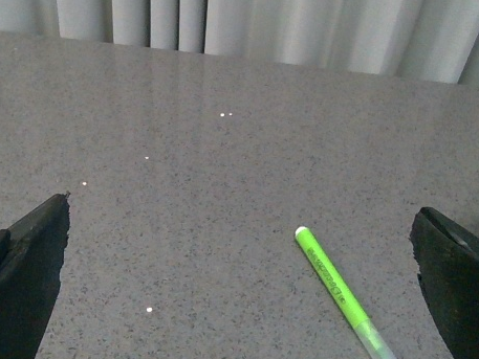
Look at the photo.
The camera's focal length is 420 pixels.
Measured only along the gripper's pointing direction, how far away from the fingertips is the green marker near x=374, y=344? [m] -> 0.099
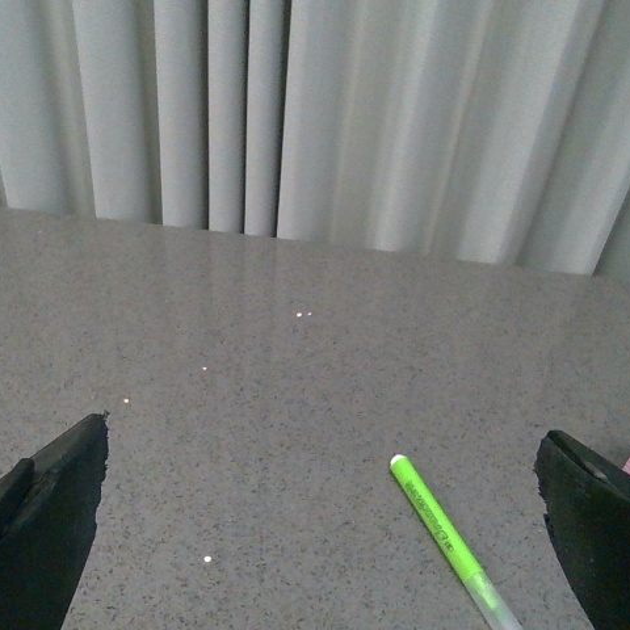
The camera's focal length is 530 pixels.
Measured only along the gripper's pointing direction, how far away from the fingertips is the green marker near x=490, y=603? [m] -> 0.099
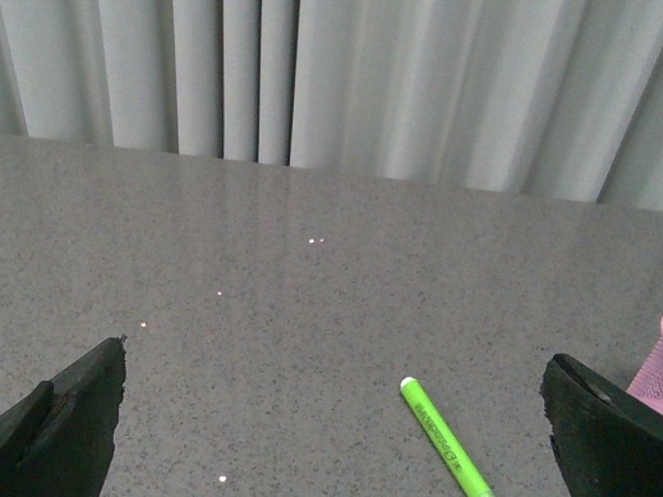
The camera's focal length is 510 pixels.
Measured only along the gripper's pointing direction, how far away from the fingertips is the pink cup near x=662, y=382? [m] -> 0.160
